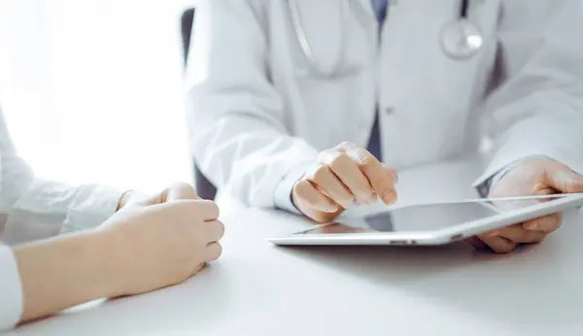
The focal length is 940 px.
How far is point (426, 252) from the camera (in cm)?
72.6
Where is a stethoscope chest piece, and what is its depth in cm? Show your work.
Position in the image: (461, 39)
Endpoints: (439, 38), (483, 41)
Size in pixels = sqrt((483 - 439)^2 + (41 - 38)^2) = 44 px
Actual size: about 5.0 cm
Depth = focal length * actual size / size in pixels = 940 * 5.0 / 44 = 106.8 cm
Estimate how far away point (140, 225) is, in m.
0.690
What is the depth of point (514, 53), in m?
1.082
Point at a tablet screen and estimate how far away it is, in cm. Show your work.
Position in the image: (424, 218)
Endpoints: (299, 233), (550, 198)
Size in pixels = sqrt((550 - 299)^2 + (233 - 198)^2) = 253 px
Actual size: about 19.4 cm
Depth = focal length * actual size / size in pixels = 940 * 19.4 / 253 = 72.1 cm
